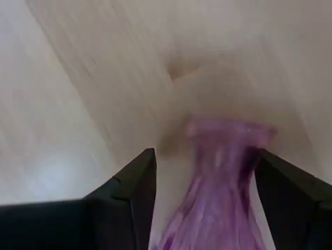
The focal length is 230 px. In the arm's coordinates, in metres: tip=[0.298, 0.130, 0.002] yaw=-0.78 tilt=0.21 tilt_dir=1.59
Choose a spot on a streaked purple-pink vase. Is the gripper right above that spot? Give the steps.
Streaked purple-pink vase: at (214, 187)
Spot straight below the gripper: (211, 158)
Error right in the image ≈ 0.002 m
Error up in the image ≈ -0.016 m
Image right, in the arm's axes = (cos(yaw), sin(yaw)) = (cos(-0.78), sin(-0.78)) = (0.711, -0.703)
Image up, in the arm's axes = (-sin(yaw), cos(yaw)) = (0.703, 0.711)
Move = error right × image right + error up × image up = 0.002 × (0.711, -0.703) + (-0.016) × (0.703, 0.711) = (-0.010, -0.013) m
Goal = tip + move = (0.298, 0.130) + (-0.010, -0.013) = (0.288, 0.117) m
Length of the move = √((-0.010)² + (-0.013)²) = 0.016 m
Lined up (within 0.02 m)? 0.016 < 0.02, so yes
